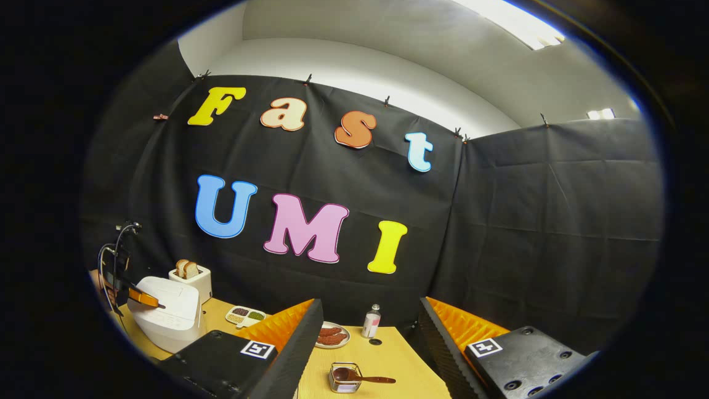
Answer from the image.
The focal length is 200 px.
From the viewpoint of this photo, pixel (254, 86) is 34.7 inches away.
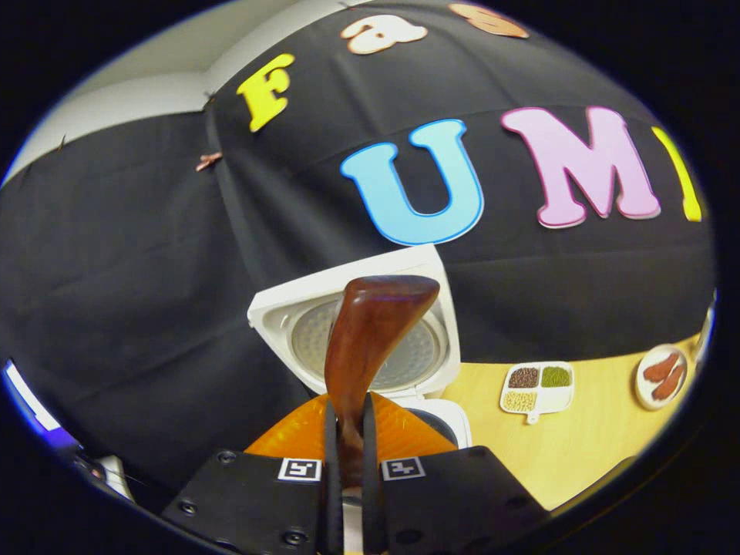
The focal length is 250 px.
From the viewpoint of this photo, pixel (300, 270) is 30.0 inches away.
